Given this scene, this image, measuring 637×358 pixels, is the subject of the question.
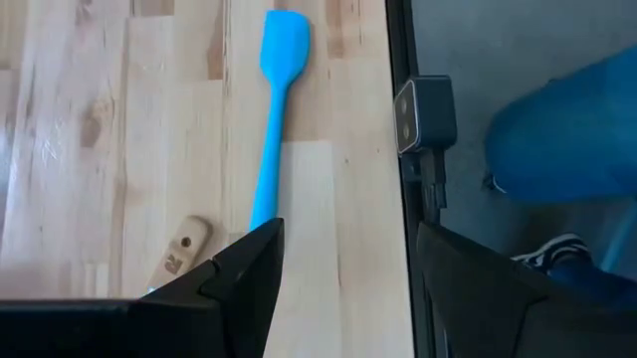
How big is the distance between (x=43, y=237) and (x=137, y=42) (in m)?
0.181

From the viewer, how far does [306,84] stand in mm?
275

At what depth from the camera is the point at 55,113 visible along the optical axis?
27.3 cm

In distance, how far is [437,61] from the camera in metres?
1.166

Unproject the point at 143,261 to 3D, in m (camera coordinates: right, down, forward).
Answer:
(-0.138, 0.062, 0.249)

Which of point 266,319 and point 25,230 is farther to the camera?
point 25,230

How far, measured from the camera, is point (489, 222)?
100.6 centimetres

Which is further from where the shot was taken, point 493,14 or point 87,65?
point 493,14

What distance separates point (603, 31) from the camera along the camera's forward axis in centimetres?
116.3

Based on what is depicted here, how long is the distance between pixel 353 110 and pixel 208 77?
0.129 metres

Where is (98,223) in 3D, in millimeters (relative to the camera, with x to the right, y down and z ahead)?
(-178, 33, 255)

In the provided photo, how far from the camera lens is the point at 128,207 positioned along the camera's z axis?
0.257m

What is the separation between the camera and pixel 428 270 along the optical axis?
0.317ft

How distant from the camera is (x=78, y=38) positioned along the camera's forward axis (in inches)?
11.26

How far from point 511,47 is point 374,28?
1142mm

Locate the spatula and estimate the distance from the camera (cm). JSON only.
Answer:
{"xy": [276, 119], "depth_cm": 25.9}

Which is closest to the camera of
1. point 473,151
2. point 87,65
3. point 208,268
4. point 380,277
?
point 208,268

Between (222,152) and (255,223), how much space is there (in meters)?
0.066
